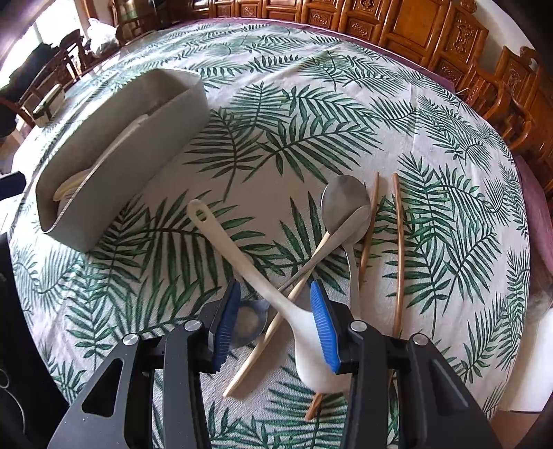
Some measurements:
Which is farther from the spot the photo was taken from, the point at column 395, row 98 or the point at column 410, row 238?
The point at column 395, row 98.

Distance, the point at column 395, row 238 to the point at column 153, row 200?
~207 millimeters.

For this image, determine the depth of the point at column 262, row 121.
~199 millimeters.

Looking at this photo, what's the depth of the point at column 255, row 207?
~162 millimeters.

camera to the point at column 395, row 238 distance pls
~154 millimeters.

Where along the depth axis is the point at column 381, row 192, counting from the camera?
~169 millimeters.

